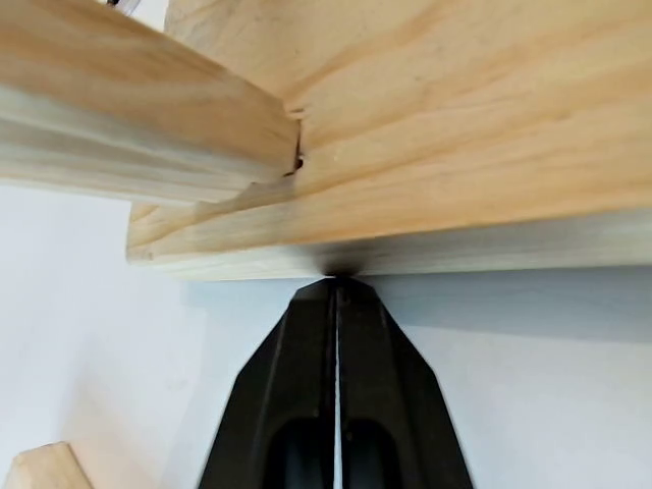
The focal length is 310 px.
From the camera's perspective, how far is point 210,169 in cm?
6.2

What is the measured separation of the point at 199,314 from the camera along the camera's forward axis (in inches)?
5.87

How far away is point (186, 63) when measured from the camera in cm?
5.5

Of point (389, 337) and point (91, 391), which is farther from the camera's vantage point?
point (91, 391)

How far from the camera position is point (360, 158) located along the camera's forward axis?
62mm

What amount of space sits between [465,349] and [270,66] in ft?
0.307

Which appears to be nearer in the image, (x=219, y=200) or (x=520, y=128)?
(x=520, y=128)

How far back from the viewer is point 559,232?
5.3cm

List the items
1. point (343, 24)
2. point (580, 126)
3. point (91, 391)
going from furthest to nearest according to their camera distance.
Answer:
point (91, 391), point (343, 24), point (580, 126)

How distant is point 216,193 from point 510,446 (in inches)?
3.79

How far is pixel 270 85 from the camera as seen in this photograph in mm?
83

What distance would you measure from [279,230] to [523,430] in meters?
0.077

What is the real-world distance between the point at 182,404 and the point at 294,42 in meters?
0.148

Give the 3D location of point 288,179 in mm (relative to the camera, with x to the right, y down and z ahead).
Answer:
(-10, -20, 72)

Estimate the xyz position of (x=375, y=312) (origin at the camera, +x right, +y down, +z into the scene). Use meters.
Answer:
(0.010, 0.011, 0.071)

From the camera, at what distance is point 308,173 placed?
69mm

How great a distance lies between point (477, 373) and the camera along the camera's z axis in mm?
83

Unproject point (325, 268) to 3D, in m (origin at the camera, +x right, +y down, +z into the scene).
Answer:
(-0.002, 0.001, 0.086)

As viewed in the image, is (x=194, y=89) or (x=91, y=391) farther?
(x=91, y=391)

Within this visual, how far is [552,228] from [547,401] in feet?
0.159

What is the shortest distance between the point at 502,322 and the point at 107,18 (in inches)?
3.97

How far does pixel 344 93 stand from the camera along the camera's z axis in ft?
0.220

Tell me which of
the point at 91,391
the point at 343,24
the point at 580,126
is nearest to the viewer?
the point at 580,126
